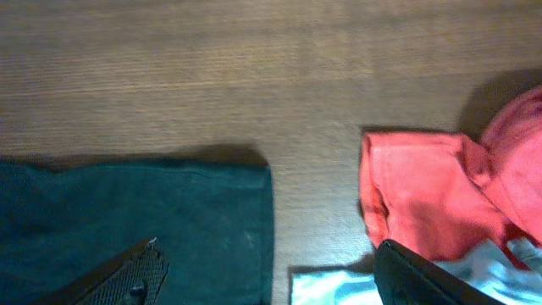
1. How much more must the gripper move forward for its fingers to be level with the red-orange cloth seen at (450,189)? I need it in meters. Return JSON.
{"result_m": 0.120}
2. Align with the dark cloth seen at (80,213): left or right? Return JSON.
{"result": "left"}
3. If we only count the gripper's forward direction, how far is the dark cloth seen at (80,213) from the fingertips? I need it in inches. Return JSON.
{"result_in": 4.1}
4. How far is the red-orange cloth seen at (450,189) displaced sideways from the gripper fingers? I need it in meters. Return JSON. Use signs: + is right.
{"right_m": 0.149}
